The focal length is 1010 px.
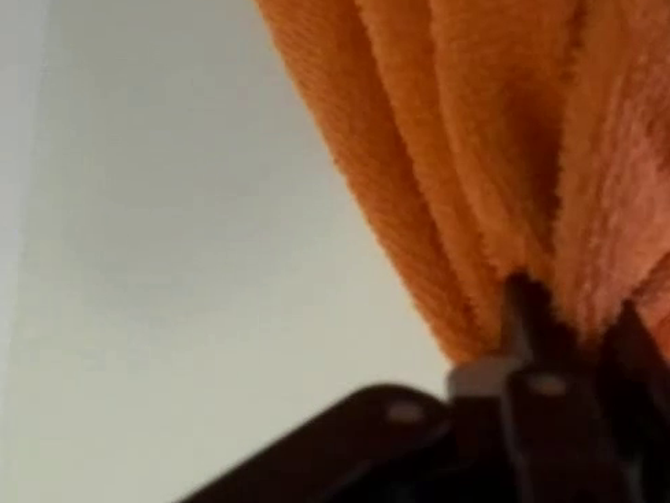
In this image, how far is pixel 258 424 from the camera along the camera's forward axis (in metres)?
0.58

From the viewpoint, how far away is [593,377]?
0.14 metres

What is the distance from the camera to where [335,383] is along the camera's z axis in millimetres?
560

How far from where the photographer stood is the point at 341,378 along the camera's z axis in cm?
55.8

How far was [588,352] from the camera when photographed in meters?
0.14

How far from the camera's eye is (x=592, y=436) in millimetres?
110

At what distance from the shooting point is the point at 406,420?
11.7 centimetres

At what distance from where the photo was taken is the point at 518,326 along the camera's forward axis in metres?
0.14

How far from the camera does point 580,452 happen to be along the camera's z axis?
0.10 m
